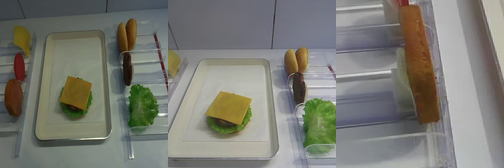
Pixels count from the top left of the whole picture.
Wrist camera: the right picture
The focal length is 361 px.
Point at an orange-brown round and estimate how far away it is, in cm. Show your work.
Position in the image: (418, 64)
Endpoints: (408, 5), (429, 123)
Size in the image = √((429 - 408)² + (123 - 5)²) = 120 px
True size ≈ 9.6 cm
Depth = focal length · true size / size in the image = 361 · 9.6 / 120 = 28.9 cm
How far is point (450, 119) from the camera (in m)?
0.346
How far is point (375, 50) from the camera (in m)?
0.400
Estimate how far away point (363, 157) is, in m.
0.323
